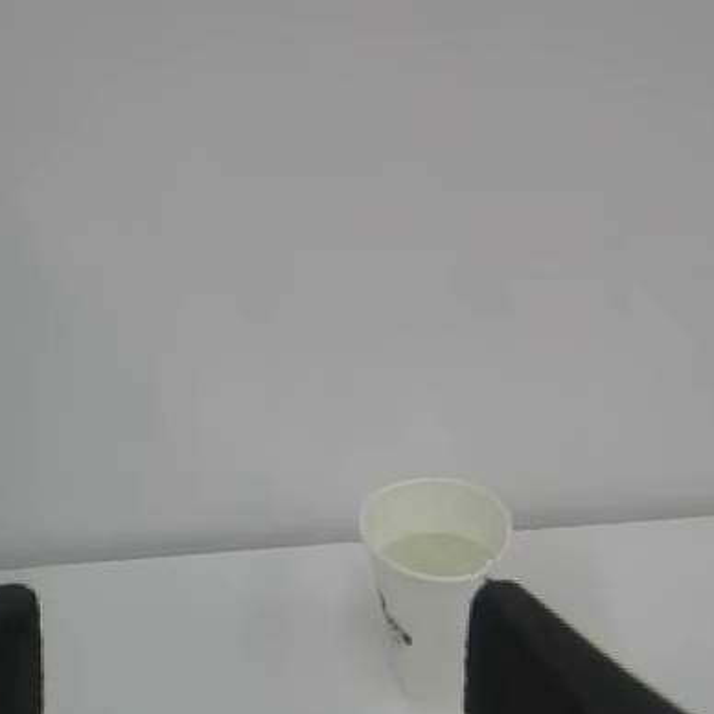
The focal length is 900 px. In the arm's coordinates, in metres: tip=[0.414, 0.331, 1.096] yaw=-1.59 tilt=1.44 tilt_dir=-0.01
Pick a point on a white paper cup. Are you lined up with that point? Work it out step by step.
White paper cup: pixel (426, 606)
Spot straight below the gripper: below the picture
Gap right in the picture ≈ 0.066 m
Gap up in the picture ≈ 0.270 m
Picture right, in the arm's axes = (cos(yaw), sin(yaw)) = (cos(-1.59), sin(-1.59)) = (-0.019, -1.000)
Picture up, in the arm's axes = (-sin(yaw), cos(yaw)) = (1.000, -0.019)
Move = gap right × picture right + gap up × picture up = 0.066 × (-0.019, -1.000) + 0.270 × (1.000, -0.019) = (0.269, -0.071) m
Goal = tip + move = (0.414, 0.331) + (0.269, -0.071) = (0.683, 0.260) m
Length of the move = √(0.269² + (-0.071)²) = 0.278 m
Lined up (within 0.02 m)? 0.278 ≥ 0.02, so no
